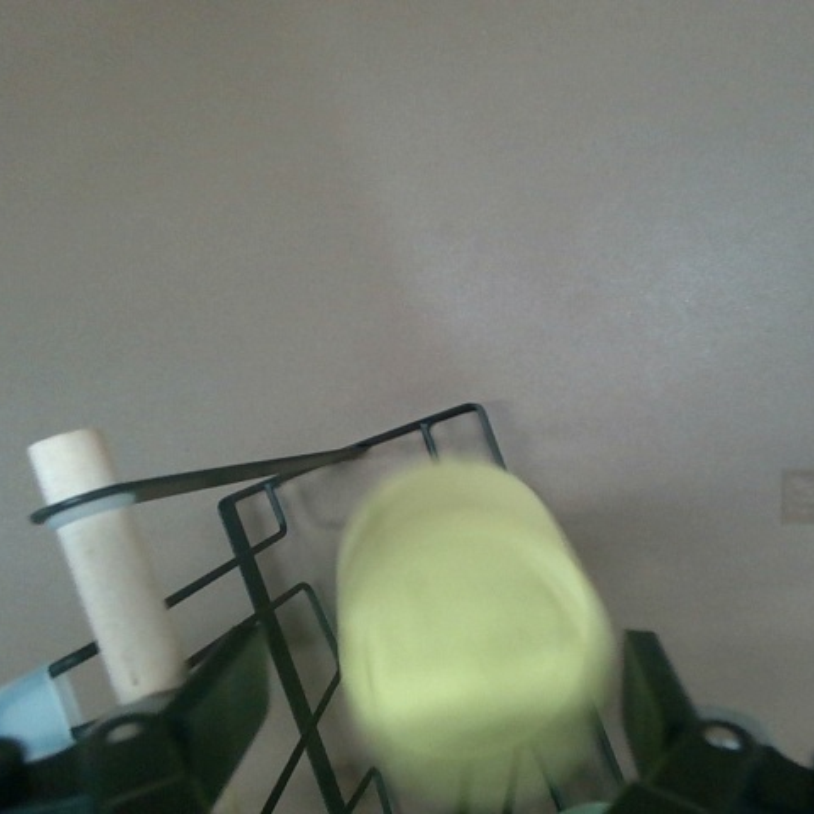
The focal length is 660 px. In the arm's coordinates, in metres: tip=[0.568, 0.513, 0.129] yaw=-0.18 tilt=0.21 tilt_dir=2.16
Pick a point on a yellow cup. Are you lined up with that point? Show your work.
Yellow cup: at (475, 635)
Spot straight below the gripper: (449, 648)
Gap right in the image ≈ 0.008 m
Gap up in the image ≈ 0.006 m
Image right, in the arm's axes = (cos(yaw), sin(yaw)) = (cos(-0.18), sin(-0.18)) = (0.984, -0.179)
Image up, in the arm's axes = (-sin(yaw), cos(yaw)) = (0.179, 0.984)
Move = gap right × image right + gap up × image up = 0.008 × (0.984, -0.179) + 0.006 × (0.179, 0.984) = (0.009, 0.004) m
New position = tip + move = (0.568, 0.513) + (0.009, 0.004) = (0.577, 0.517) m
Length of the move = √(0.009² + 0.004²) = 0.010 m
Lined up (within 0.02 m)? 0.010 < 0.02, so yes
